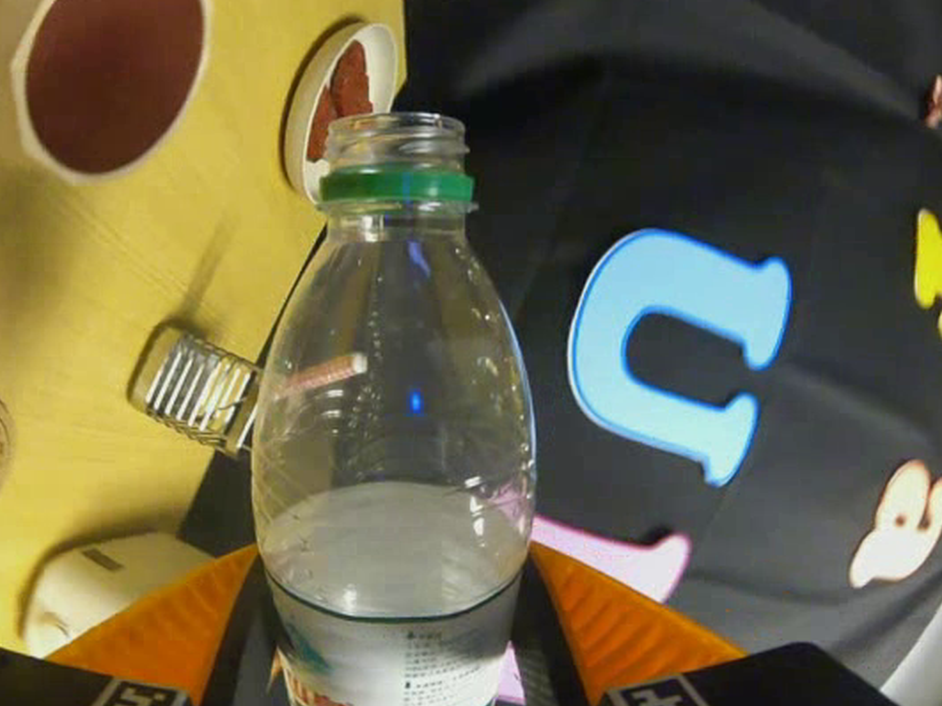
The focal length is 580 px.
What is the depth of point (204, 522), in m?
0.629
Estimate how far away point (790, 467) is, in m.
0.629
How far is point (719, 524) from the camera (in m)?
0.617
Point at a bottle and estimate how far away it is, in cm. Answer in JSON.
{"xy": [396, 407], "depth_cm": 10.0}
